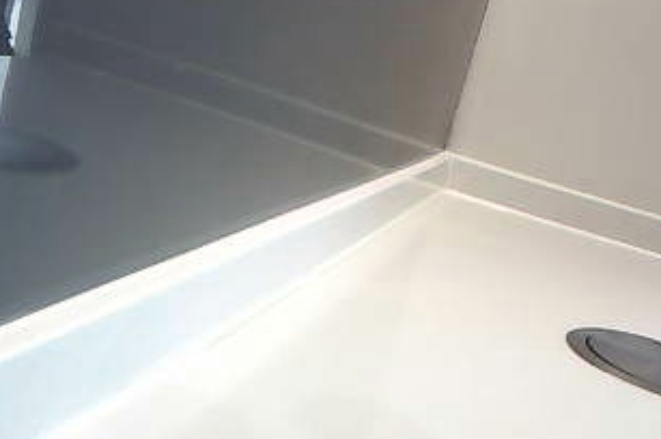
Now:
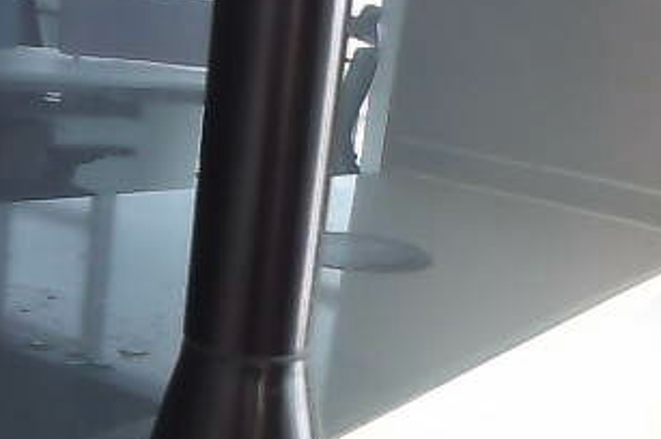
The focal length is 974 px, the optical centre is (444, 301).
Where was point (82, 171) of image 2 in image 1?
out of view
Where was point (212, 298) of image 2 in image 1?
out of view
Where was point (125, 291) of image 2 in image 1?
out of view
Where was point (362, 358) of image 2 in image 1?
out of view
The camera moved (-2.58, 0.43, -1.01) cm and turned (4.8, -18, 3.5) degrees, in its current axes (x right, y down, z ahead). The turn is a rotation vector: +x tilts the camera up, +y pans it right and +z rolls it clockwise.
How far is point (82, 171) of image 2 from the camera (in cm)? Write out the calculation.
In image 1: out of view, so can't triangulate
Depth ~ 25.9 cm
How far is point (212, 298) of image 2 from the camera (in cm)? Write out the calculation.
In image 1: out of view, so can't triangulate
Depth ~ 17.9 cm
